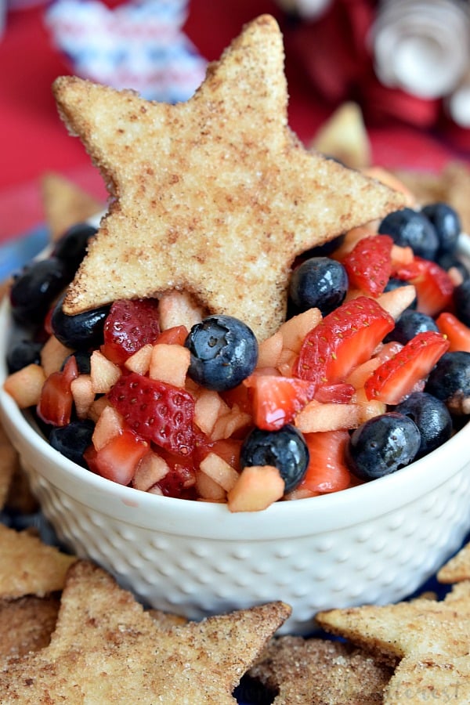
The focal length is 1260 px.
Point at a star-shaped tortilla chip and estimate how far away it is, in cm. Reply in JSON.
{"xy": [211, 189], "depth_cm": 29.5}
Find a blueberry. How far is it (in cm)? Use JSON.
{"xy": [382, 446], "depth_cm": 26.8}
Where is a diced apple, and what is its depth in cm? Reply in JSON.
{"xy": [327, 417], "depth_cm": 27.5}
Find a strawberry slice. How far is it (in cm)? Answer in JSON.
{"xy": [342, 341], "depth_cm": 27.9}
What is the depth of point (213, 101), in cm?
29.6
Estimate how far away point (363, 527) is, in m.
0.277
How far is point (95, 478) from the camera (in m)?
0.276
